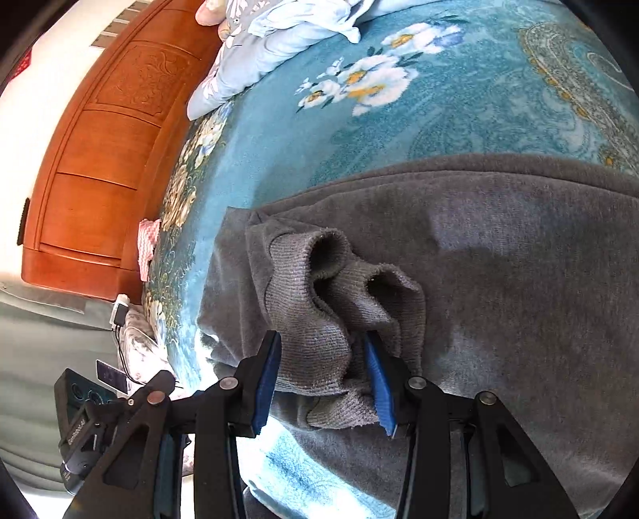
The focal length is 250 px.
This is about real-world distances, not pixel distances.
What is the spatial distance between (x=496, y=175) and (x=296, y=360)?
5.30 inches

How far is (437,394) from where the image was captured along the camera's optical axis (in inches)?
2.67

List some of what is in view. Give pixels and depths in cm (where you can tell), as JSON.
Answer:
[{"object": "pink cloth", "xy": [148, 244], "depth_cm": 69.4}, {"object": "bunched ribbed cuff", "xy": [320, 288]}, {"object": "cable", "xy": [120, 351]}, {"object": "wooden headboard", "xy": [100, 160]}, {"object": "blanket", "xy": [280, 140], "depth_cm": 27.9}]

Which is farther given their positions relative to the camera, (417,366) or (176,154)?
(176,154)

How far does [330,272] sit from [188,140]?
0.896 metres

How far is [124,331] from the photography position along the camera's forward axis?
1.871 feet

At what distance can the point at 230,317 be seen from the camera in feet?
0.644

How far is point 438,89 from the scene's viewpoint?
0.137 m

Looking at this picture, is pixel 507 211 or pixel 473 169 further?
pixel 473 169

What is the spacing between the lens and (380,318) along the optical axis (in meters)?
0.112

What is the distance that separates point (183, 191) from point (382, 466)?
2.326 ft

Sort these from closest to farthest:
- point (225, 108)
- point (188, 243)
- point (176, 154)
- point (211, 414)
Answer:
point (211, 414) → point (188, 243) → point (225, 108) → point (176, 154)

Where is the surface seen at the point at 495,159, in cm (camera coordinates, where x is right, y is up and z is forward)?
(9.4, 6.1, 9.5)

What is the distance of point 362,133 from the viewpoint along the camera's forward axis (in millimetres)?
189

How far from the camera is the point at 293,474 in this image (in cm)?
17.5

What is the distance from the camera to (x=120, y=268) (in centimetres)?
69.5

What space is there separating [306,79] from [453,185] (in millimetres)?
304

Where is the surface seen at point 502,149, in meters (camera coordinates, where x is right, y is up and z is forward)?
(0.114, 0.077, 0.105)
